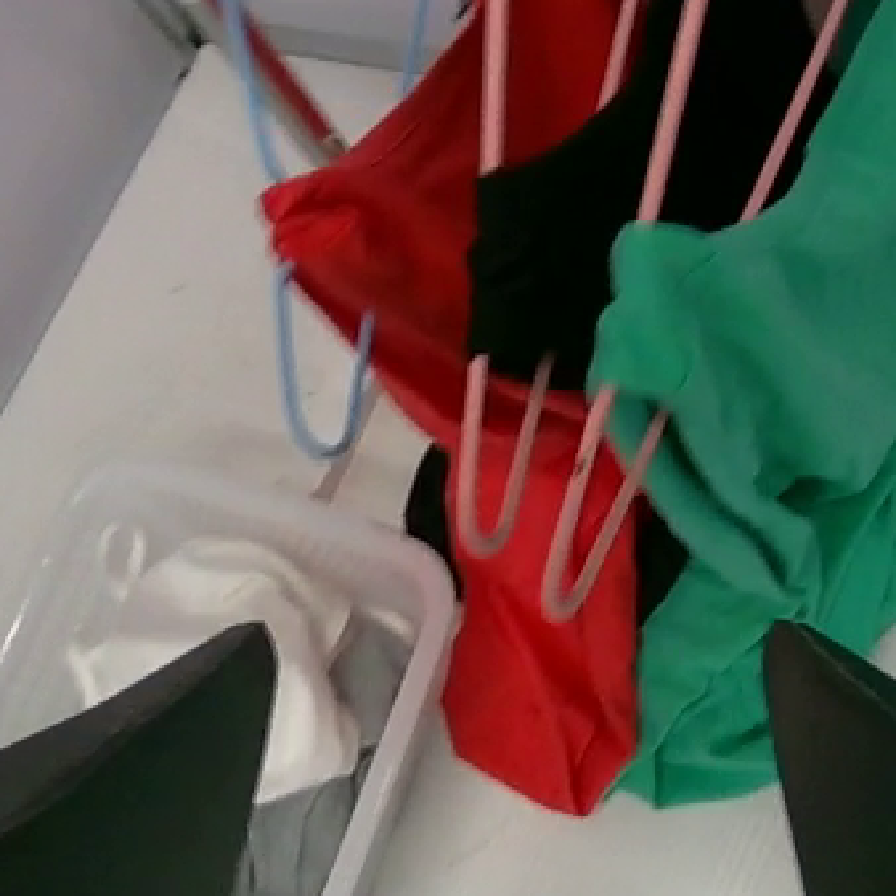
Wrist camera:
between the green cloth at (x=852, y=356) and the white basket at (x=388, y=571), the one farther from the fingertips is the white basket.
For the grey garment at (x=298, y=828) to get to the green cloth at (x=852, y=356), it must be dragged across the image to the right.
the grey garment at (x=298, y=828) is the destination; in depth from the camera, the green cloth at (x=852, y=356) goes farther
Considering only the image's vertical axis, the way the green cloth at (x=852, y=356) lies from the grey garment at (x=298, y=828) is up.
